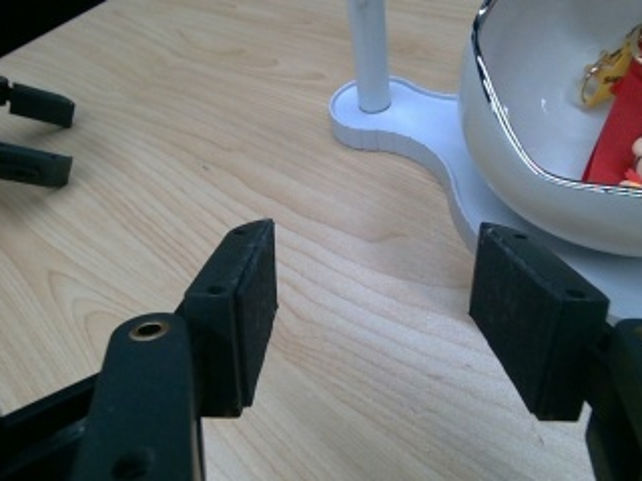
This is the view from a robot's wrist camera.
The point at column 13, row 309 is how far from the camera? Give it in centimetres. 24.3 centimetres
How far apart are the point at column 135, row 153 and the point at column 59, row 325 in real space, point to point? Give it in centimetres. 13.2 centimetres
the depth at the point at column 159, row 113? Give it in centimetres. 33.6 centimetres
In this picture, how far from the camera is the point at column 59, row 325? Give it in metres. 0.229 metres
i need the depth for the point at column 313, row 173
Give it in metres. 0.262 metres
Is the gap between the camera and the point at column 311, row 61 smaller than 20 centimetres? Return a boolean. False
